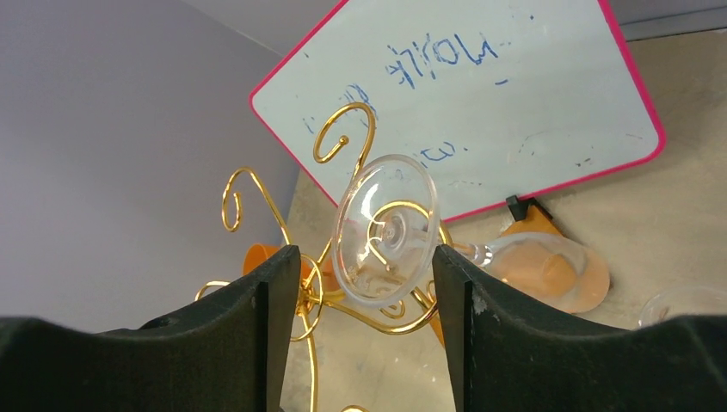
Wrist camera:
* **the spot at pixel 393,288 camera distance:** 16.5 centimeters.
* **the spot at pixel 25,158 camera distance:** 59.8 centimeters.
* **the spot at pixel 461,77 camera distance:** 38.2 centimeters.
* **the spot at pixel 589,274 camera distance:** 36.2 centimeters.
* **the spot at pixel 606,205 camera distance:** 40.3 centimeters.
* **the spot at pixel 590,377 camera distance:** 4.8 centimeters.
